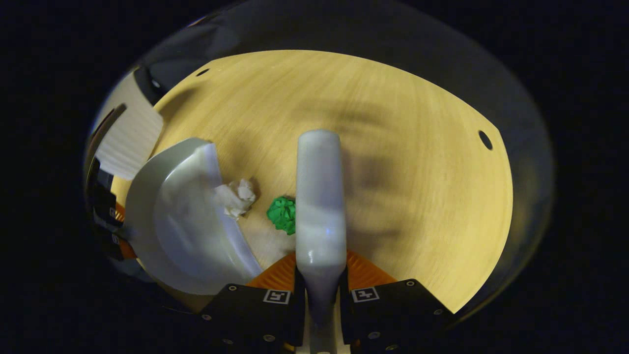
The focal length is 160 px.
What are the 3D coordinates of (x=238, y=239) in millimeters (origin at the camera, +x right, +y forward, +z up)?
(-86, 148, -73)

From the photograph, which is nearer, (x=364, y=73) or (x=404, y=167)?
(x=404, y=167)

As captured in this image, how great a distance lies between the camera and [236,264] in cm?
13.9

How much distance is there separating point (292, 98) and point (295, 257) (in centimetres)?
22.4

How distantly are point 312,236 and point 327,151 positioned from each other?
69mm

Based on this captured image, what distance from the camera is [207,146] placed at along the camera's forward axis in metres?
0.176

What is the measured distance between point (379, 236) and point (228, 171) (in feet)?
0.605

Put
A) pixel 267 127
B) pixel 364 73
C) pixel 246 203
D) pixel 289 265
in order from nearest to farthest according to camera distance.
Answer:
pixel 289 265 < pixel 246 203 < pixel 267 127 < pixel 364 73

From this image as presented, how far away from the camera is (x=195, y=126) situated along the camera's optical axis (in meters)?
0.190

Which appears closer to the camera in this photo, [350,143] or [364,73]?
[350,143]

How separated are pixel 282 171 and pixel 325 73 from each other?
0.727 ft

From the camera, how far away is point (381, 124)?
18.1cm

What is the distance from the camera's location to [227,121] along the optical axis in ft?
0.617

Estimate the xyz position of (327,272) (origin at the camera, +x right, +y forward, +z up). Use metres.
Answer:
(0.008, 0.091, -0.072)

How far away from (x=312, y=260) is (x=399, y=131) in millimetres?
197

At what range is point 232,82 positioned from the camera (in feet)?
0.735

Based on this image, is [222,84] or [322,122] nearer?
[322,122]

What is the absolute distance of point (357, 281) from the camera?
0.080 m

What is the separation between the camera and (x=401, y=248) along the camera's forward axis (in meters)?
0.133

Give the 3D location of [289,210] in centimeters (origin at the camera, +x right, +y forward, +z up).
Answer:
(-2.4, 13.9, -3.1)

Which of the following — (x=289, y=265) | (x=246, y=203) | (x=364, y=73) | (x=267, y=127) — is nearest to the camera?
(x=289, y=265)

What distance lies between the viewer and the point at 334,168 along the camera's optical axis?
0.367ft

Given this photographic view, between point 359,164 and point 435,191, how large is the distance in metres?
0.106
